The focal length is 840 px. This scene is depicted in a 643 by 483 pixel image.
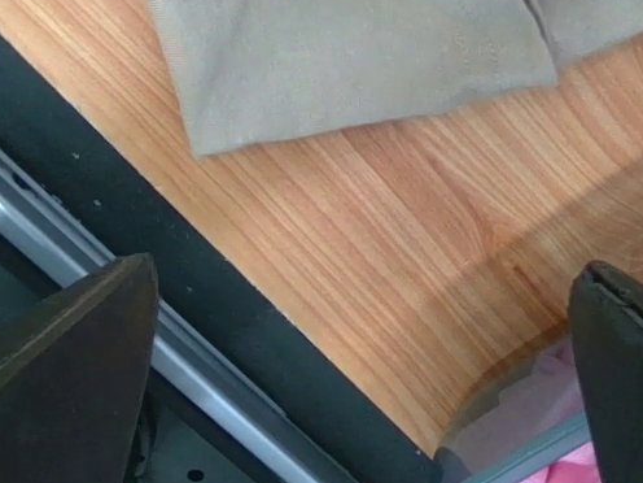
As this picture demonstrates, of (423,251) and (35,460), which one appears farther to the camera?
(423,251)

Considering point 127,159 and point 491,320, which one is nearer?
point 127,159

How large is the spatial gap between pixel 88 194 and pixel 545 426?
166 mm

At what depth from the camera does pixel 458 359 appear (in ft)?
0.994

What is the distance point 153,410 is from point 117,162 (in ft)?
0.281

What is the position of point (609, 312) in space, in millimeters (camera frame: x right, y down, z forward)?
(43, 10, 123)

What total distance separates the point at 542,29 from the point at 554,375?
11.4 centimetres

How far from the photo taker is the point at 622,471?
0.388 feet

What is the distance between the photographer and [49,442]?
0.105 metres

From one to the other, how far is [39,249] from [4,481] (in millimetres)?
199

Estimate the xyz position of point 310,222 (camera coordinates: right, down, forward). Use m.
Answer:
(-0.003, -0.007, 0.274)

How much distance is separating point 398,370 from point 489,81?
11.3 cm

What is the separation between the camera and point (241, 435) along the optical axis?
0.319 metres

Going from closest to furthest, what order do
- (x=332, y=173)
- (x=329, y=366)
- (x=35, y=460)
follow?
(x=35, y=460) < (x=332, y=173) < (x=329, y=366)

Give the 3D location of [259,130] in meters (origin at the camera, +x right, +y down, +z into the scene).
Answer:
(-0.019, -0.034, 0.257)

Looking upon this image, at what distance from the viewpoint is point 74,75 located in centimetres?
24.9

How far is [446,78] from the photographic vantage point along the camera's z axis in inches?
9.77

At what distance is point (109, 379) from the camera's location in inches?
5.03

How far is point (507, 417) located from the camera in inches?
10.96

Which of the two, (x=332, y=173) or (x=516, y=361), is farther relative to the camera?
(x=516, y=361)

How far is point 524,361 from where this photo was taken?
0.990ft

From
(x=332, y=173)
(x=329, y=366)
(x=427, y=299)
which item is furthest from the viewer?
(x=329, y=366)

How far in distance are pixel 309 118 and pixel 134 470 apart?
13.0cm
